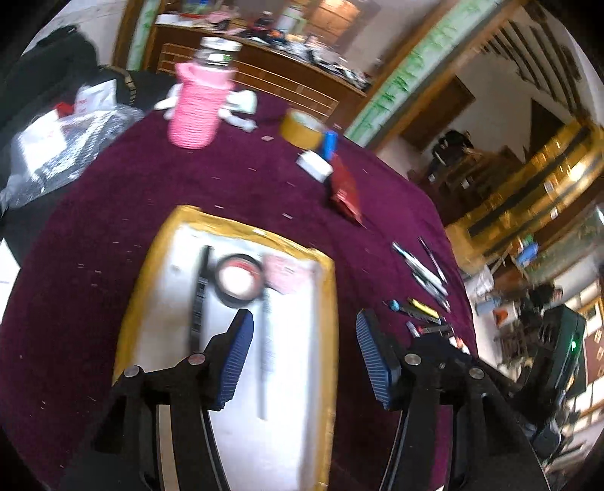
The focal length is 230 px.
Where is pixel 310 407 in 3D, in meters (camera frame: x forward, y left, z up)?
(0.204, -0.009, -0.157)

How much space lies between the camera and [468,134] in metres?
2.294

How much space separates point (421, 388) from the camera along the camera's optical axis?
62 mm

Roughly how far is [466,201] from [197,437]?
3805mm

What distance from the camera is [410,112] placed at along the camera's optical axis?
3.260 feet

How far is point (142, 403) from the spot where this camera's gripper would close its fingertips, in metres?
0.096

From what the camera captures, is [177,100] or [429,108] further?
[429,108]

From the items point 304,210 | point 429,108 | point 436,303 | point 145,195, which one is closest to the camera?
point 145,195

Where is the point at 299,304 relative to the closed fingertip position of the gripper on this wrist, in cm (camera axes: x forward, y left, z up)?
(13.6, 0.3, -2.1)

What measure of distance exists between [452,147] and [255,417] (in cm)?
334.9

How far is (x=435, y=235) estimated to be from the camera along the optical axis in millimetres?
612

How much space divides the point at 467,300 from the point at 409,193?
14.64 inches

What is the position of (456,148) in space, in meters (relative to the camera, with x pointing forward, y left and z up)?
(2.313, -2.020, 1.403)

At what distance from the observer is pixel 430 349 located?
0.516 ft

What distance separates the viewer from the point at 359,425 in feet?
0.755

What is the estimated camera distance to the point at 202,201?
0.932 ft

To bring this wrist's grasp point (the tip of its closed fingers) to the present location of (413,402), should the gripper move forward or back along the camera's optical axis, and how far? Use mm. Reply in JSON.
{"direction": "back", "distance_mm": 73}

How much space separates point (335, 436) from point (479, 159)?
3875 mm

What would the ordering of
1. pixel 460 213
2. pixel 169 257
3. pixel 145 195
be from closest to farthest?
pixel 169 257 < pixel 145 195 < pixel 460 213

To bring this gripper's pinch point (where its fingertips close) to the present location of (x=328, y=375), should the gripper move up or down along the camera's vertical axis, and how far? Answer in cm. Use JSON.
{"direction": "down", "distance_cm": 8.3}

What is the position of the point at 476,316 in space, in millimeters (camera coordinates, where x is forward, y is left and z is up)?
(2190, -2127, -740)

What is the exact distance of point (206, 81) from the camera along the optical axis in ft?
0.731

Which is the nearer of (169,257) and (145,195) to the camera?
(169,257)

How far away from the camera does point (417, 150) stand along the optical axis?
421.6 cm

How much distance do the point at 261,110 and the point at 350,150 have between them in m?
0.270

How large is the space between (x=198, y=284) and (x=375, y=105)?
1.364 meters

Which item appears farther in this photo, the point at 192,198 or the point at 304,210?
the point at 304,210
